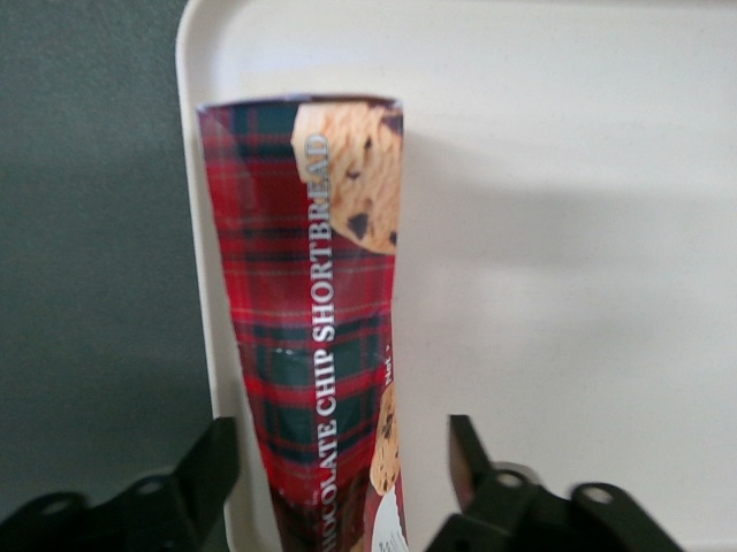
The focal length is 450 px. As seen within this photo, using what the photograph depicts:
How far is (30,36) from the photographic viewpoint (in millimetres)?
153

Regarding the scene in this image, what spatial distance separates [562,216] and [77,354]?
0.211 m

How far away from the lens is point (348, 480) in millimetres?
105

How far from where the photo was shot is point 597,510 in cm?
9.5

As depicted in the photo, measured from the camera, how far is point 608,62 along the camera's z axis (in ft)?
0.539

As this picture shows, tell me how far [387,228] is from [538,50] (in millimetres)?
114

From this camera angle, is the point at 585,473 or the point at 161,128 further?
the point at 585,473

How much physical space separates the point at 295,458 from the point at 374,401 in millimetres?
22

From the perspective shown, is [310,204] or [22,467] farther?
[22,467]

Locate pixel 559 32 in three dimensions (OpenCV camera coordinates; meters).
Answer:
(0.068, -0.090, 0.160)

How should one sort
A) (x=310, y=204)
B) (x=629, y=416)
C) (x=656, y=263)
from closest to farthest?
(x=310, y=204)
(x=656, y=263)
(x=629, y=416)

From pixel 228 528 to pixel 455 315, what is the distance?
15.1cm

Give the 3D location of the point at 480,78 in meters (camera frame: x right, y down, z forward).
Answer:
(0.040, -0.075, 0.163)

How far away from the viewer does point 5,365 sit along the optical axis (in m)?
0.188

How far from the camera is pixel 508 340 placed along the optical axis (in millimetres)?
196

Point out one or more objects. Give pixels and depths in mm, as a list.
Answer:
- red cookie box [317,334]: 91 mm

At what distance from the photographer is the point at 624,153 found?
0.574ft

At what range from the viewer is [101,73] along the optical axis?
0.157 meters
